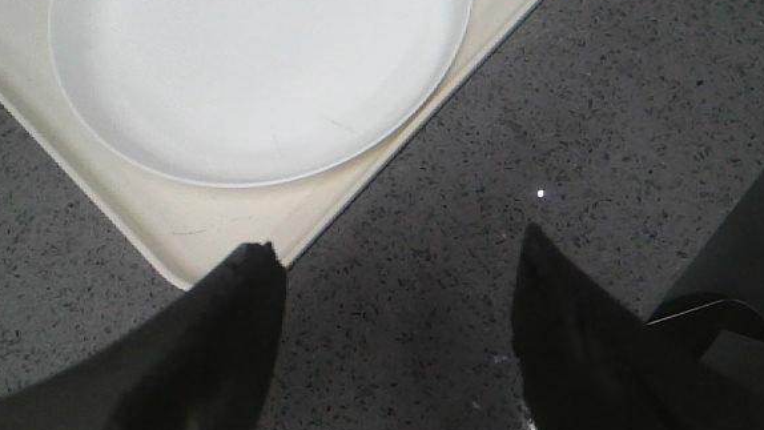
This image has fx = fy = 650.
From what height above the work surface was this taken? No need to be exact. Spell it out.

Twenty-five centimetres

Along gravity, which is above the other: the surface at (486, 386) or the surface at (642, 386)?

The surface at (642, 386)

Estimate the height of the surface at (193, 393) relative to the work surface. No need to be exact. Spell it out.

Seventeen centimetres

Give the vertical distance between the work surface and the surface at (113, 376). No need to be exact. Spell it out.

Eighteen centimetres

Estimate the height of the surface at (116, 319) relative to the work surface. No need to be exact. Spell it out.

Zero centimetres

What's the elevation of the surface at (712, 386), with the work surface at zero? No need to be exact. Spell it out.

Seventeen centimetres

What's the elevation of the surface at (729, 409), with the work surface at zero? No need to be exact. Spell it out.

Seventeen centimetres

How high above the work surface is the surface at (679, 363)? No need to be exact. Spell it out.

Seventeen centimetres

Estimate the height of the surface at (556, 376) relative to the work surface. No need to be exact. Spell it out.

Fifteen centimetres

